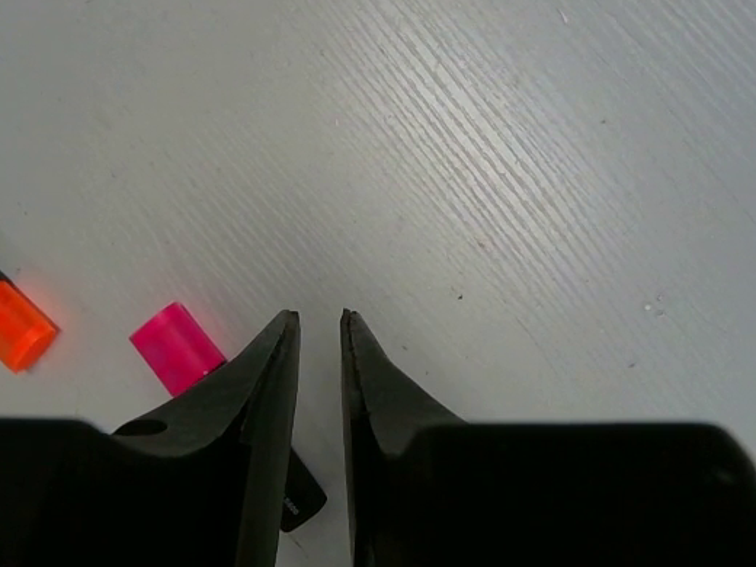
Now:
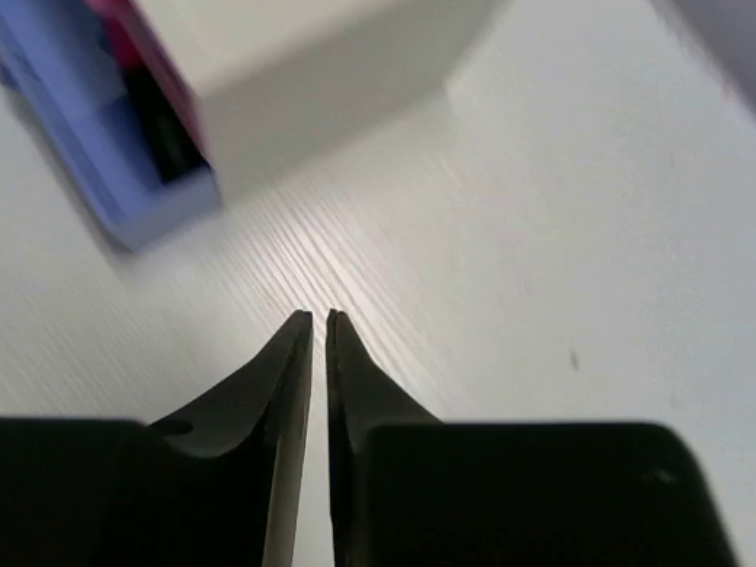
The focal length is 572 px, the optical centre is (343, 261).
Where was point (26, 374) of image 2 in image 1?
[42, 36]
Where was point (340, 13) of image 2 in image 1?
out of view
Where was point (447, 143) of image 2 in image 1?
out of view
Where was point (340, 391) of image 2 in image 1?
on the gripper
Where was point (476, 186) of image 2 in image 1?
out of view
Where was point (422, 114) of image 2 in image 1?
out of view
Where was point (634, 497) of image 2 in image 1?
on the gripper
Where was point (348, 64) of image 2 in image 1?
out of view
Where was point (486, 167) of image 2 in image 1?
out of view
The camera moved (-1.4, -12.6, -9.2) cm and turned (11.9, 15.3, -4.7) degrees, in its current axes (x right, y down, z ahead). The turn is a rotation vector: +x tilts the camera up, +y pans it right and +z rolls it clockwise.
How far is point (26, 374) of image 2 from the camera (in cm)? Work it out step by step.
Same point in image 1: (42, 36)
Lens distortion: small
Corrected for the turn = (42, 36) rotated by (-11.9, -15.3, 4.7) degrees = (-140, 103)
Disparity in y = 103 - 374 = -271 px
Pixels from centre = 103 - 261 = -158 px
Depth = (focal length * move down - pixels from centre * move ahead) / disparity = (572 * (-12.6) - (-158) * (-9.2)) / (-271) = (-7207.2 - 1453.6) / (-271) = -8660.8 / (-271) = 32.0 cm
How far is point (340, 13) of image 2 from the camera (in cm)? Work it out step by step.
Same point in image 1: out of view, so can't triangulate
Depth: about 20.4 cm
